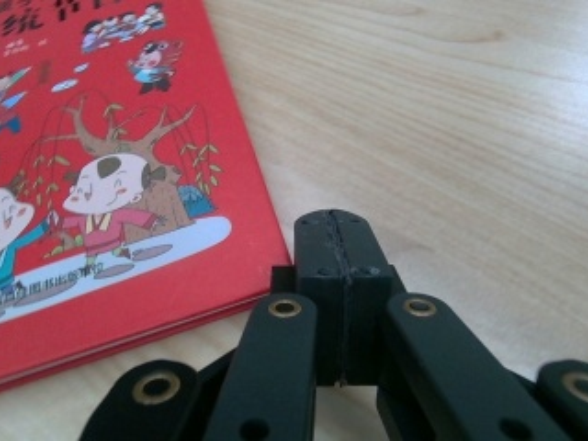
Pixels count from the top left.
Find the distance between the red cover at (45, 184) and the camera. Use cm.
12.8
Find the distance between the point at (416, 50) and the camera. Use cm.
15.3
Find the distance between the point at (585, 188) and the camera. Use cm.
11.7
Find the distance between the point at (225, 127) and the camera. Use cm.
13.3
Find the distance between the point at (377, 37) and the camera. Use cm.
15.9
